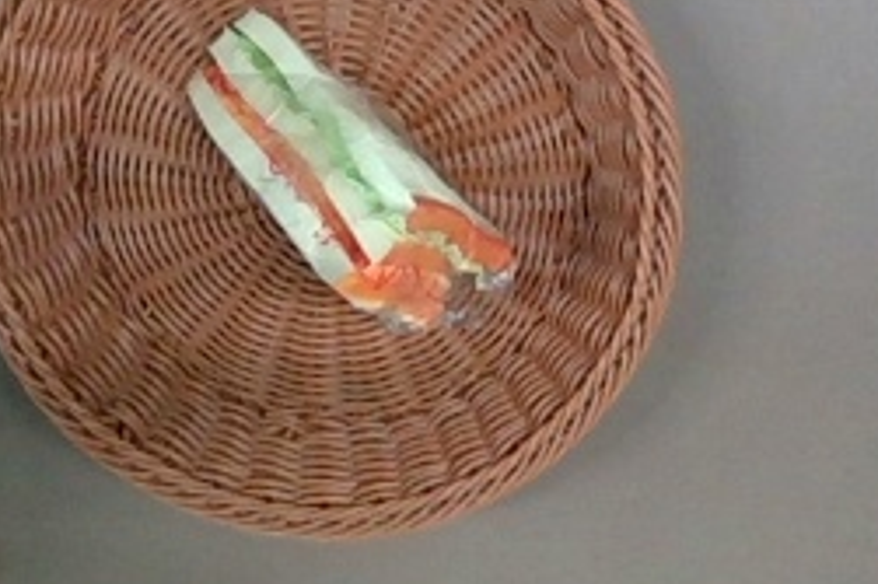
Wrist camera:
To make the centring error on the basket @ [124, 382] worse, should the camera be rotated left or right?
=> right
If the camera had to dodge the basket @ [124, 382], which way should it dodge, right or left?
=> right
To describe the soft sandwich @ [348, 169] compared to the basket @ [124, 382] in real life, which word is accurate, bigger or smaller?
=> smaller
